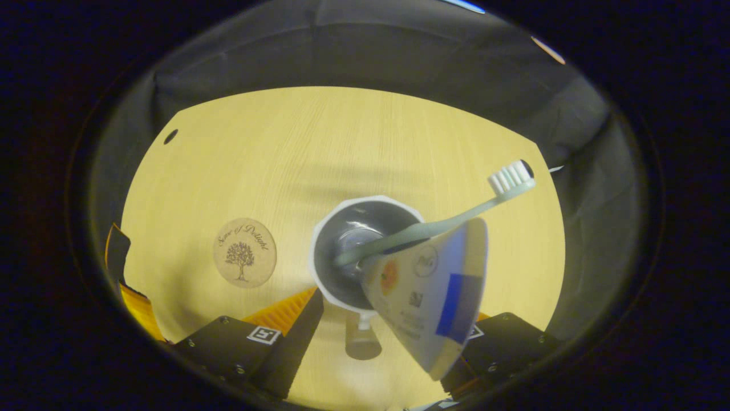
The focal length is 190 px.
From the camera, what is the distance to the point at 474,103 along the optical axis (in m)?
0.33

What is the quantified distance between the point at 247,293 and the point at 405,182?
25.1cm

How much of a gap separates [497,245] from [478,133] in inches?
9.92

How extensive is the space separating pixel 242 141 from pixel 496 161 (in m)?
0.45

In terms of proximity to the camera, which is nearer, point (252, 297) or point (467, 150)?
point (252, 297)

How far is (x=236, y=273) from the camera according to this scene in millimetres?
162

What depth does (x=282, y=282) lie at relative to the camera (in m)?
0.17

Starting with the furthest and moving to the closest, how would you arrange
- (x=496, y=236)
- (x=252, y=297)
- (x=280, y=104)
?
(x=280, y=104) → (x=496, y=236) → (x=252, y=297)

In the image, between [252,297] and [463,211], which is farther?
[463,211]

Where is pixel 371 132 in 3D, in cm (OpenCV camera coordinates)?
(0.9, -13.3, 25.2)

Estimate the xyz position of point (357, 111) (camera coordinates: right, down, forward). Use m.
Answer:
(-0.013, -0.192, 0.268)

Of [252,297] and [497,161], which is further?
[497,161]

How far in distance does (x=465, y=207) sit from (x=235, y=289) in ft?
1.05

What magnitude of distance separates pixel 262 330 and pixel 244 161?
0.806 ft

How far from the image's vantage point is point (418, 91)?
0.33m

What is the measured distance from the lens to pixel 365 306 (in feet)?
0.31

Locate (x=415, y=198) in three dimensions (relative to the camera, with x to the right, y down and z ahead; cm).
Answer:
(6.2, -1.7, 22.1)

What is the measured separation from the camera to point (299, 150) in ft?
0.75

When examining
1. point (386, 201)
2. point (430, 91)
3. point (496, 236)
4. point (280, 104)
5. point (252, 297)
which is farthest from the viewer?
point (430, 91)

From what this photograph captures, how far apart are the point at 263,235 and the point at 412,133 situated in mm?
266

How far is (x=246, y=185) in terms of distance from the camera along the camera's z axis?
0.665 ft

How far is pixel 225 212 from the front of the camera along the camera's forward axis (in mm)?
187

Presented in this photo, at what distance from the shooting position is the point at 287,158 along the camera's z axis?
222mm
